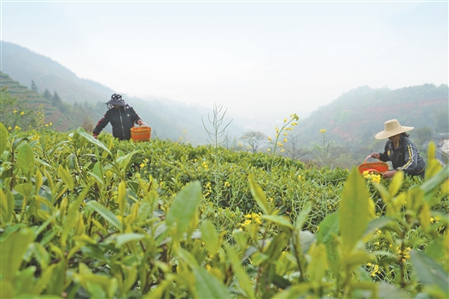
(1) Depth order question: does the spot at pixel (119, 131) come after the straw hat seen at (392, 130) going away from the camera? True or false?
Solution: True.
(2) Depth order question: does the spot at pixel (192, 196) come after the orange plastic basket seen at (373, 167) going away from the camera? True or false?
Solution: False.
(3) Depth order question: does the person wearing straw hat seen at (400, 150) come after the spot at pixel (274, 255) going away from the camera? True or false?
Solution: True.
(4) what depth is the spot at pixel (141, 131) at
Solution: Approximately 452.2 centimetres.
